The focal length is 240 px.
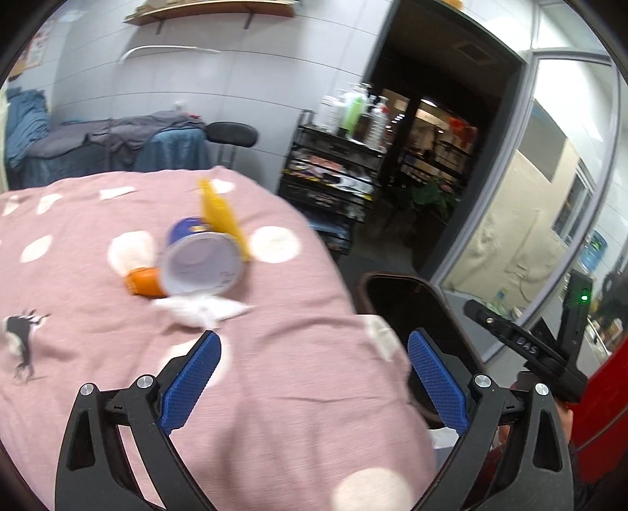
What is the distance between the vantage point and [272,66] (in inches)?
38.64

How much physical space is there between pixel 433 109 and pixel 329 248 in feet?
13.858

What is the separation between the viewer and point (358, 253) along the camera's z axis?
1.957 metres

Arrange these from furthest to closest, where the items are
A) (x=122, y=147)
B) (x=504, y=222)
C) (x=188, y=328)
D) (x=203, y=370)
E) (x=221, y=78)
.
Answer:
(x=504, y=222)
(x=221, y=78)
(x=122, y=147)
(x=188, y=328)
(x=203, y=370)

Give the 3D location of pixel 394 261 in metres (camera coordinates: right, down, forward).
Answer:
(0.702, -0.026, 2.050)

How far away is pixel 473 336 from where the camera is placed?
1330 mm

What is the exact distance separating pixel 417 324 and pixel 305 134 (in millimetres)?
736

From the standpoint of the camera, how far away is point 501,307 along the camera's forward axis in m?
1.765

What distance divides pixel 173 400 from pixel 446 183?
2689 millimetres

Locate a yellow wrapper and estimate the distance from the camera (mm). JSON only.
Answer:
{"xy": [222, 216], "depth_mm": 226}

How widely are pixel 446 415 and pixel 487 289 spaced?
86.09 inches

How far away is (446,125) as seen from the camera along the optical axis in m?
3.438

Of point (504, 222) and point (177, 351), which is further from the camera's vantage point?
point (504, 222)

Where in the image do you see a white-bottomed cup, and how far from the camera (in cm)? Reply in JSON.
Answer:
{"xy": [202, 263], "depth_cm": 24.5}

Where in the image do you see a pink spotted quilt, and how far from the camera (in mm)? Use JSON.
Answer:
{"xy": [275, 374], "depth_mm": 168}

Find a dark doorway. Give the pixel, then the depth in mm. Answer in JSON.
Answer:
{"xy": [444, 118], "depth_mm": 3372}

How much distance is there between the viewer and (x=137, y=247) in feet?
0.810

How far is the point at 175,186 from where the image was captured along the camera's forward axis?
356 millimetres

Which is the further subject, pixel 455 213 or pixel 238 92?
pixel 455 213

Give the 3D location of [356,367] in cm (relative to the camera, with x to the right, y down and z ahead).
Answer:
(3.5, 8.7, 18.9)

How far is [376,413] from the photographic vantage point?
157 mm

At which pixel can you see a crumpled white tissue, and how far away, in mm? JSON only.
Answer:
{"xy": [200, 309], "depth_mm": 207}
